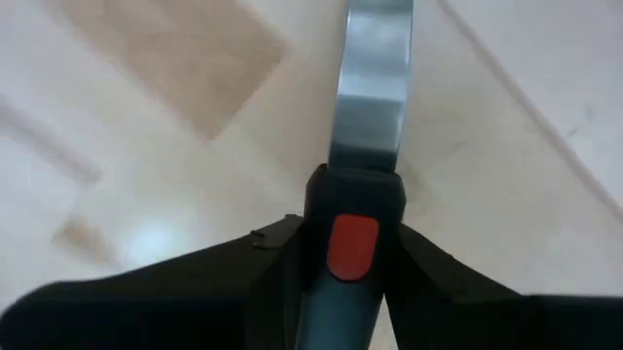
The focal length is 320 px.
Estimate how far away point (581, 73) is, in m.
0.101
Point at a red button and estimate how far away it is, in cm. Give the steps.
Location: (353, 238)
Edges: (329, 243), (374, 252)
Apparent size = sqrt((374 - 329)^2 + (252 - 243)^2) = 46 px
Physical size ≈ 1.2 cm
Distance = focal length * physical size / apparent size = 320 * 1.2 / 46 = 8.3 cm
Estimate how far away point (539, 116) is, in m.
0.107
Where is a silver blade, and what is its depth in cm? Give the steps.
Location: (375, 71)
Edges: (339, 79), (408, 88)
Apparent size = sqrt((408 - 339)^2 + (88 - 79)^2) = 70 px
Physical size ≈ 2.0 cm
Distance = focal length * physical size / apparent size = 320 * 2.0 / 70 = 9.1 cm
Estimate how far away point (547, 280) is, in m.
0.131
